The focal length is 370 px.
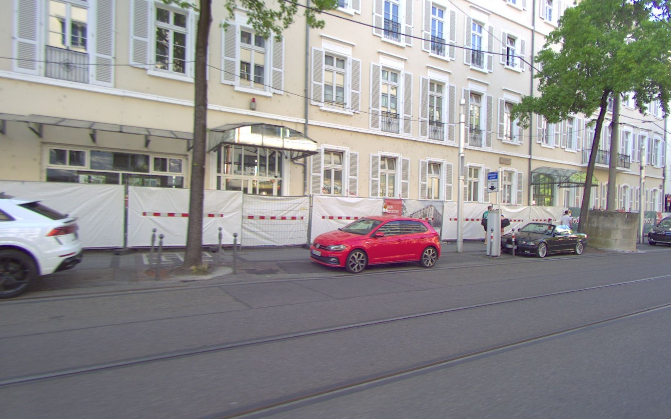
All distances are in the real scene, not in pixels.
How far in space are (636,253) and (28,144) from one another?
71.8ft

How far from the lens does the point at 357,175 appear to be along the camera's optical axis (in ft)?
53.0

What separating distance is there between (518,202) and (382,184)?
8.69m

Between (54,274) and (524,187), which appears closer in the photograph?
(54,274)

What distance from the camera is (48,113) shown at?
35.2 ft

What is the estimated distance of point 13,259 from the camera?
20.9 ft

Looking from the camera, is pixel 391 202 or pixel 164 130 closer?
pixel 164 130

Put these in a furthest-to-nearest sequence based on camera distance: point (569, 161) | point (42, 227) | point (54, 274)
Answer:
point (569, 161)
point (54, 274)
point (42, 227)

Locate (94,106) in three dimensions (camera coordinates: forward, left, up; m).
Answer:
(11.27, 7.36, 3.01)

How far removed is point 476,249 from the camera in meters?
14.5

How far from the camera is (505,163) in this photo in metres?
21.3

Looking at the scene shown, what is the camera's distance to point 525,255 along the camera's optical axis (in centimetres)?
1363

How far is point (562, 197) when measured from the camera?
24720mm

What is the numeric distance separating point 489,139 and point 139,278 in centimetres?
1886

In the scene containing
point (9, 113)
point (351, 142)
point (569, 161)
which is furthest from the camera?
point (569, 161)

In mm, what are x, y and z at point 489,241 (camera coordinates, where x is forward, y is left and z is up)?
(13656, -5765, -1155)

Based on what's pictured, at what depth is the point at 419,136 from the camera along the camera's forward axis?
17874mm

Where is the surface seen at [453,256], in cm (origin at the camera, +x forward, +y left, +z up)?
(1267, -408, -156)

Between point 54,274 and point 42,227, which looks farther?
point 54,274

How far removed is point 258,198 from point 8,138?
23.2 ft

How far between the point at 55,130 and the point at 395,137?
12.8 meters

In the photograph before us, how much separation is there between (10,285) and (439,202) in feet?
50.5

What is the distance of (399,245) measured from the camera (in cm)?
1039
